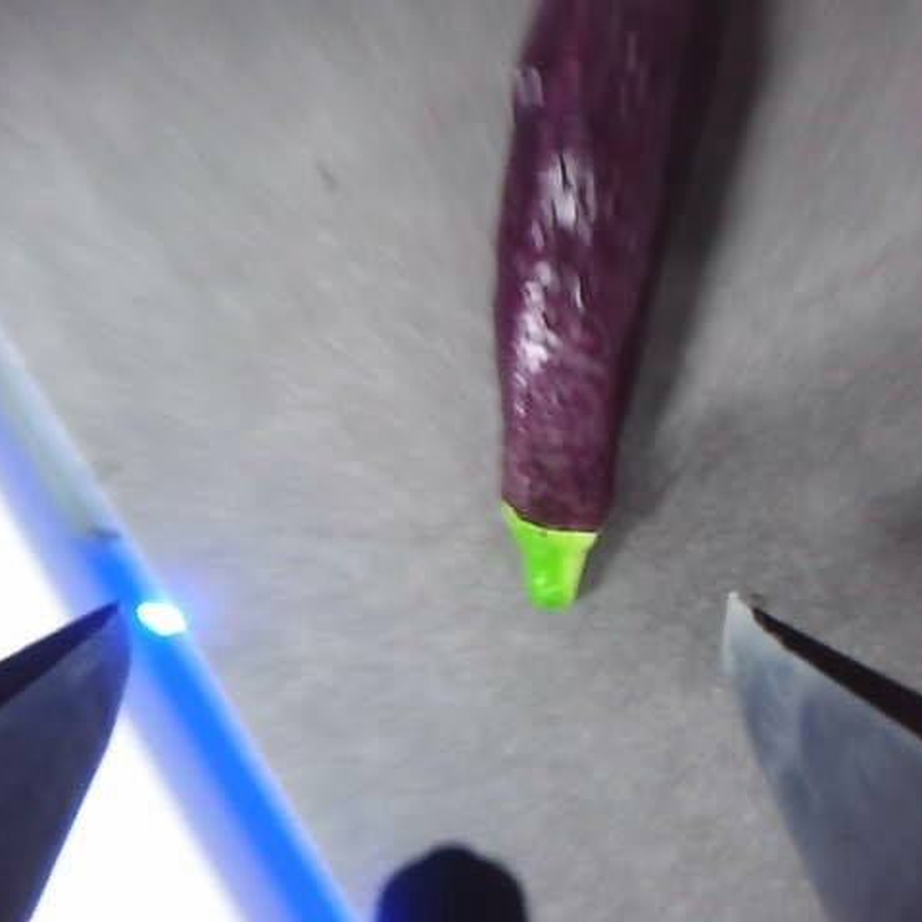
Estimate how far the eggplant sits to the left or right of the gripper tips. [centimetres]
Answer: 3.1 centimetres to the right
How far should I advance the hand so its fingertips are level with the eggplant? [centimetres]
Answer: 7.4 centimetres
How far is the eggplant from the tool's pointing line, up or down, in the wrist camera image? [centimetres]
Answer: 3.8 centimetres up
